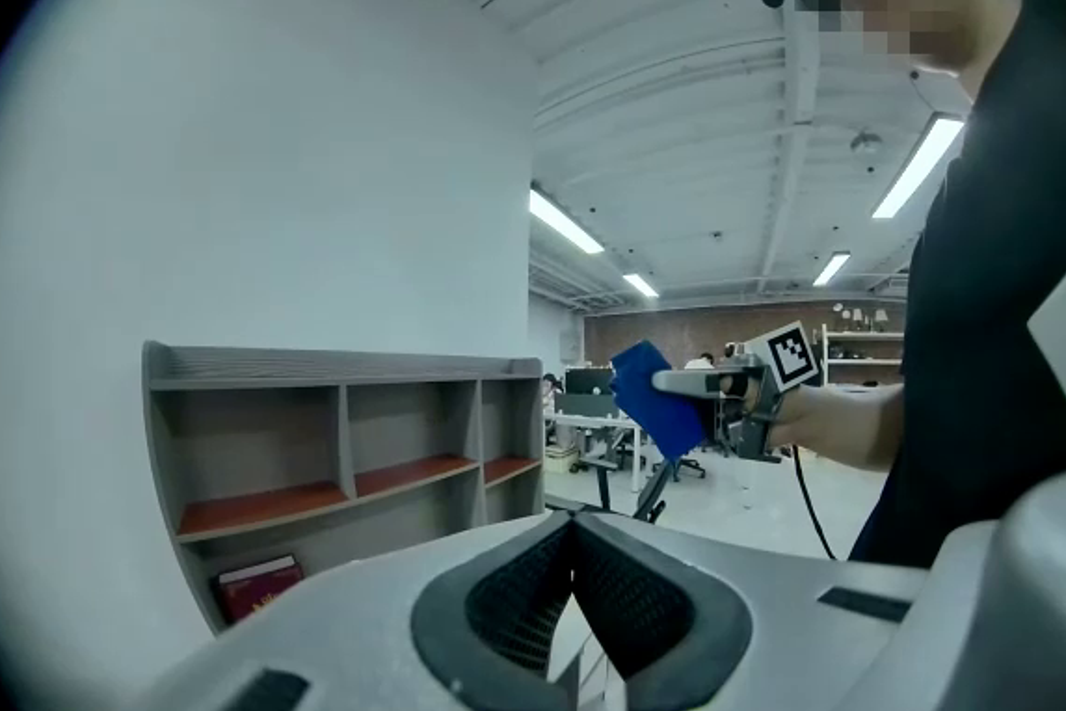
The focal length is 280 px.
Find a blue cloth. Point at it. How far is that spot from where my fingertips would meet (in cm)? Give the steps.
Where the fingertips would meet: at (587, 505), depth ≈ 11.0 cm
Blue cloth: at (668, 417), depth ≈ 31.9 cm
Forward = object depth - fingertip depth = 31.9 - 11.0 = 20.9 cm
Right of the fingertips ≈ 11.0 cm
Down from the fingertips ≈ -0.4 cm
Distance = √(forward² + right² + down²) = √(20.9² + 11.0² + (-0.4)²) = 23.6 cm
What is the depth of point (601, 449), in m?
3.727
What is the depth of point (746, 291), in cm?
431.4
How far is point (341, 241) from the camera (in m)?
0.476
